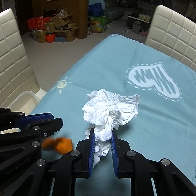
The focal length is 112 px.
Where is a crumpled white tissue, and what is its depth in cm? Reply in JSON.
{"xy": [112, 109], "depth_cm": 11.9}
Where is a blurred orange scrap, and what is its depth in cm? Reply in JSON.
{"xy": [59, 144], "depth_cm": 14.8}
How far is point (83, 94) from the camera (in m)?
0.22
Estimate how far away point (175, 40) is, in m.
0.37
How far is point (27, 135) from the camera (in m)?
0.08
